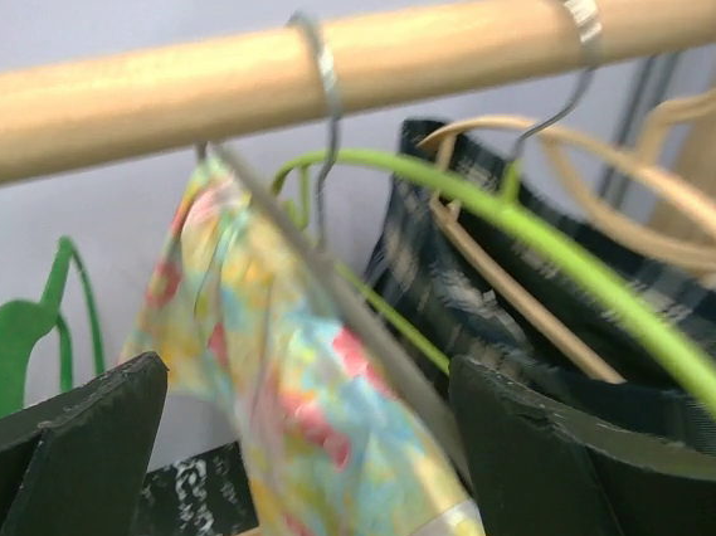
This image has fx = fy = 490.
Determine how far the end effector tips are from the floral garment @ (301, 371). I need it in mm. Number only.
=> 86
